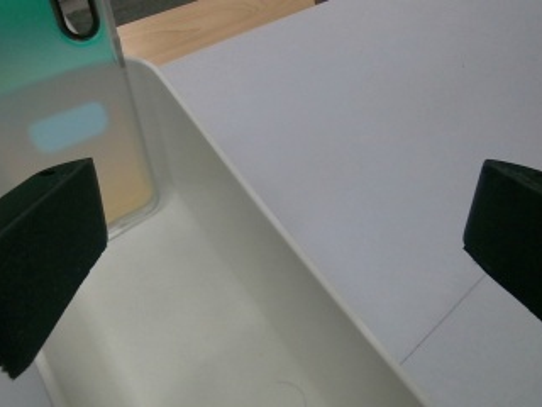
<question>How far is the phone near (46, 94) from me, looking through this camera (meters)? A rough figure will do. Answer in a sentence.</question>
<answer>From where the picture was taken, the phone near (46, 94) is about 0.17 metres away.</answer>
<question>How far does the camera sit from the white bench near (410, 102) (meters)? A rough figure will do. Answer in a sentence.</question>
<answer>The depth of the white bench near (410, 102) is 0.34 metres.</answer>
<question>Give me the range from the camera to pixel (300, 153). I need it in meters. A rough figure will do. Answer in a sentence.</question>
<answer>Pixel (300, 153) appears at a camera distance of 0.29 metres.</answer>
<question>How far is the phone near (46, 94) from the white bench near (410, 102) (meters)? A rough figure will do. Answer in a sentence.</question>
<answer>Going straight from the phone near (46, 94) to the white bench near (410, 102) covers 0.29 metres.</answer>
<question>How far away does pixel (329, 100) sit from the point where this was shot (meters)? A rough figure will do. Answer in a sentence.</question>
<answer>The camera depth at pixel (329, 100) is 0.33 metres.</answer>
<question>I'd like the distance from the camera to pixel (422, 367). I need it in meters. A rough figure will do. Answer in a sentence.</question>
<answer>The distance from the camera to pixel (422, 367) is 0.22 metres.</answer>
<question>I'm trying to figure out how much farther back pixel (63, 24) is than pixel (349, 317). Any idea (meters)? A rough figure will do. Answer in a sentence.</question>
<answer>Pixel (63, 24) sits deeper in the scene than pixel (349, 317), by 0.03 metres.</answer>
<question>Estimate the true distance between pixel (275, 46) and pixel (41, 114). I need it in meters. A rough figure will do. Answer in a sentence.</question>
<answer>Taking depth into account, pixel (275, 46) and pixel (41, 114) are 0.24 metres apart.</answer>
